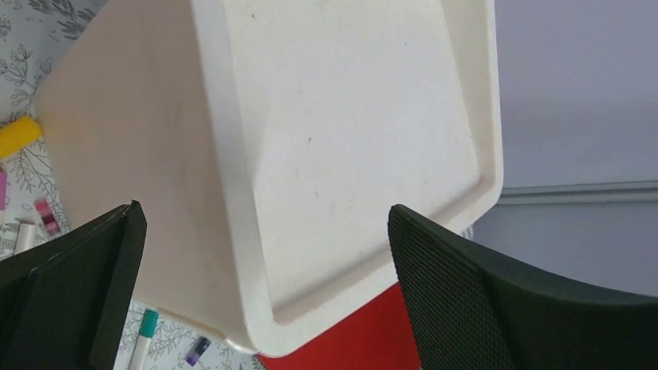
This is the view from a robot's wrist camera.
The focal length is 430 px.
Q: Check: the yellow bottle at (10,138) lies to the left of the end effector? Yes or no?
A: Yes.
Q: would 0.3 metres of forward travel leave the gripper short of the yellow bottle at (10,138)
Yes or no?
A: No.
